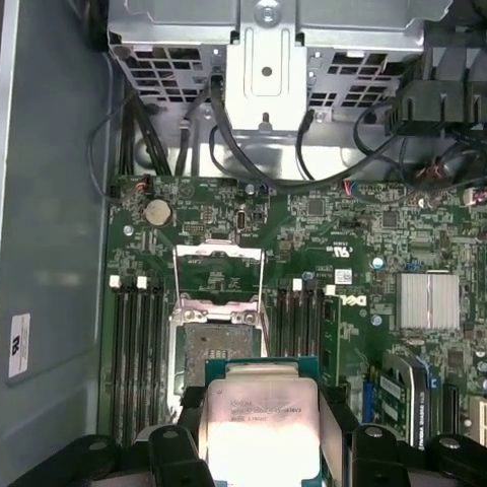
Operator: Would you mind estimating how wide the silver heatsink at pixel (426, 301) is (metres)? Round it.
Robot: Approx. 0.04 metres.
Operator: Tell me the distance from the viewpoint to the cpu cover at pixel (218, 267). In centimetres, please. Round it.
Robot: Approx. 31 centimetres.
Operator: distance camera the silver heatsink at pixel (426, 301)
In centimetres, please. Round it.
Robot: Approx. 30 centimetres.
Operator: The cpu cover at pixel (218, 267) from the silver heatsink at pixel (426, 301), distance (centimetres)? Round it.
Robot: Approx. 16 centimetres.
